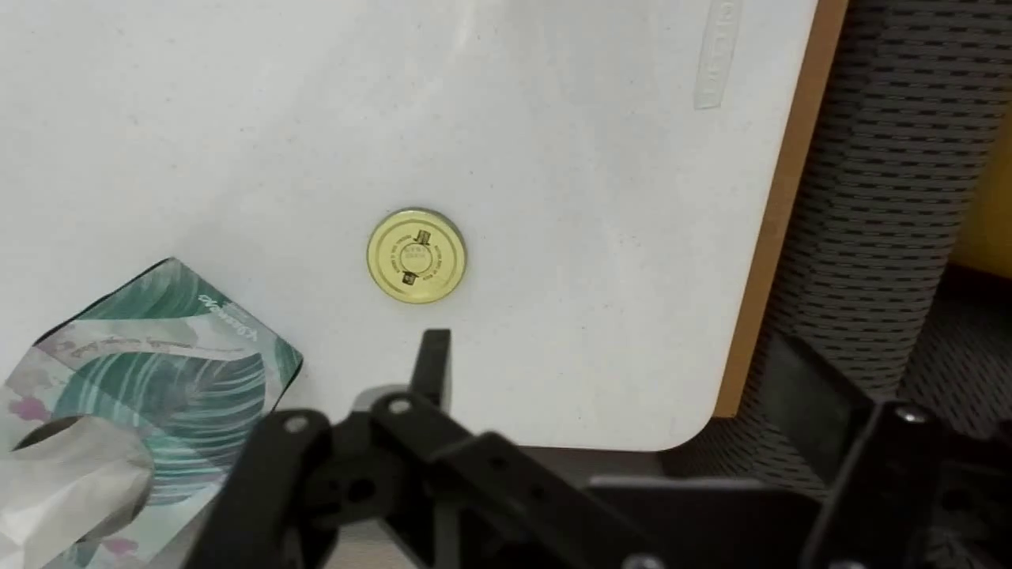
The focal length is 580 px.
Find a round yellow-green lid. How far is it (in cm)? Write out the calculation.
Position in the image: (416, 258)
Endpoints: (367, 256), (465, 256)
Size in the image = 465 − 367 = 98 px
True size ≈ 6.5 cm
Depth = focal length × true size / size in the image = 580 × 6.5 / 98 = 38.5 cm
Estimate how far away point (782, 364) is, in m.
0.151
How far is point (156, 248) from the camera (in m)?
0.390
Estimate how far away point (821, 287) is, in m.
0.473
